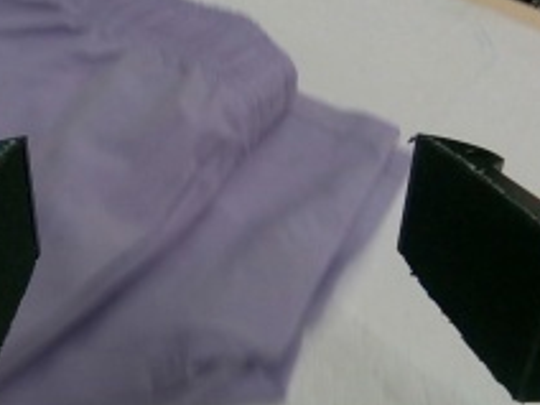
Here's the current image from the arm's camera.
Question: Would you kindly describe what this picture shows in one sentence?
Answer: A piece of purple fabric, possibly a garment, lies on a white surface between two dark gripper fingers.

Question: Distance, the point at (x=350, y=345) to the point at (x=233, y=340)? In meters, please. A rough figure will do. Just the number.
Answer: 0.05

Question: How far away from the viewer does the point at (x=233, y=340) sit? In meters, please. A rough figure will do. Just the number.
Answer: 0.15

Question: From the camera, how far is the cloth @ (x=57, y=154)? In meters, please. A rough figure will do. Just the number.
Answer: 0.17

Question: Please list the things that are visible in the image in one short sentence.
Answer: Purple fabric, a white surface, two dark gripper fingers and a tan edge in the upper right corner are visible.

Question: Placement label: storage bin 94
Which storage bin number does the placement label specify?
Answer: Bin 94

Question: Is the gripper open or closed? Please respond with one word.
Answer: Open

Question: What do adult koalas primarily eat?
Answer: Adult koalas primarily eat eucalyptus leaves.

